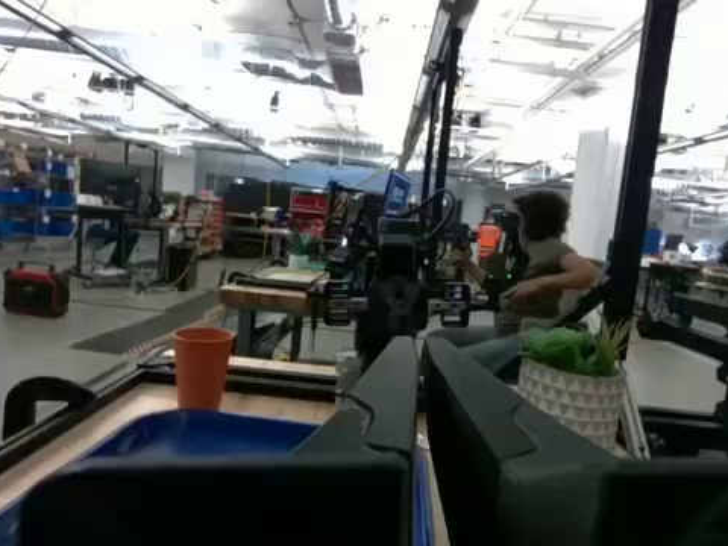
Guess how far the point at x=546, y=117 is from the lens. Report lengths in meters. Approx. 5.032 meters.
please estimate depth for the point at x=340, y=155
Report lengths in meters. Approx. 5.463 meters.
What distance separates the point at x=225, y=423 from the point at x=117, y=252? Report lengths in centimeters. Approx. 541.1 centimeters.
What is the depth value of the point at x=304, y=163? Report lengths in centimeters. Approx. 554.9 centimeters.
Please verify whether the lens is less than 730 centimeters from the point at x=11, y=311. Yes.
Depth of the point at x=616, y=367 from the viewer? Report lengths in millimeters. Approx. 600 millimeters.
